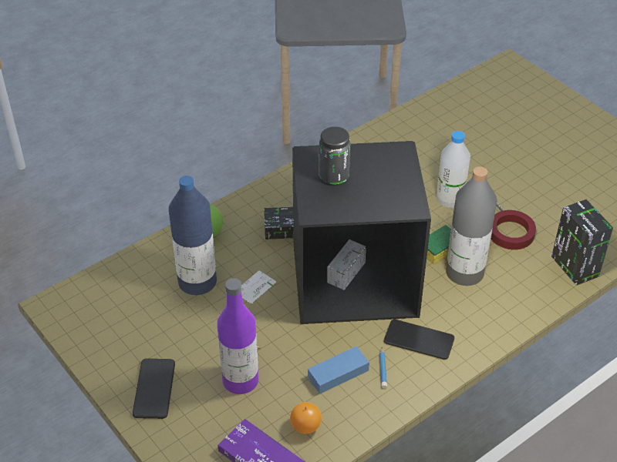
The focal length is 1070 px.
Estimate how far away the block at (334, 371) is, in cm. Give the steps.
Real size: about 12.4 cm
Edge pixels: (312, 382), (364, 357)
Size in the image = sqrt((364 - 312)^2 + (382 - 357)^2) = 58 px
Distance from the camera = focal length * real size / size in the image = 1070 * 12.4 / 58 = 228.8 cm
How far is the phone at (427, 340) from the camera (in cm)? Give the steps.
Real size: about 14.2 cm
Edge pixels: (387, 330), (451, 347)
Size in the image = sqrt((451 - 387)^2 + (347 - 330)^2) = 66 px
Distance from the camera = focal length * real size / size in the image = 1070 * 14.2 / 66 = 230.2 cm
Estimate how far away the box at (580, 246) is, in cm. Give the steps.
Real size: about 18.4 cm
Edge pixels: (572, 281), (591, 204)
Size in the image = sqrt((591 - 572)^2 + (281 - 204)^2) = 79 px
Distance from the camera = focal length * real size / size in the image = 1070 * 18.4 / 79 = 249.2 cm
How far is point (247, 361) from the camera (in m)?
2.152
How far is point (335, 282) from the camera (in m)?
2.412
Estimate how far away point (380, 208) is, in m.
2.164
